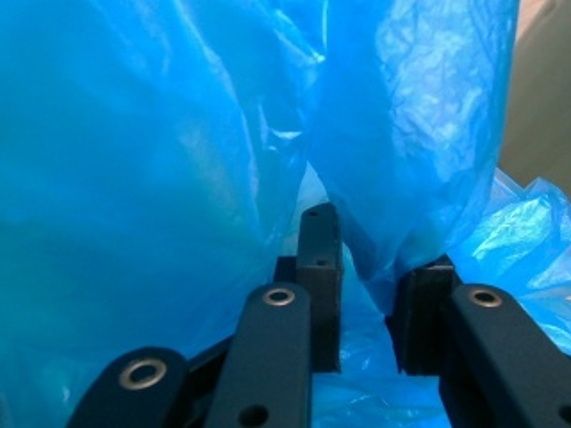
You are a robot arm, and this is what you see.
By my estimate, pixel [402, 361] is 8.2 centimeters from the camera.
The range from the camera to pixel [331, 323] is 7.9 centimeters.
The offset in depth of pixel [389, 263] relative to pixel [543, 341] is 2.5 centimeters.
Pixel [277, 305] lies at roughly 7.0 centimeters from the camera.
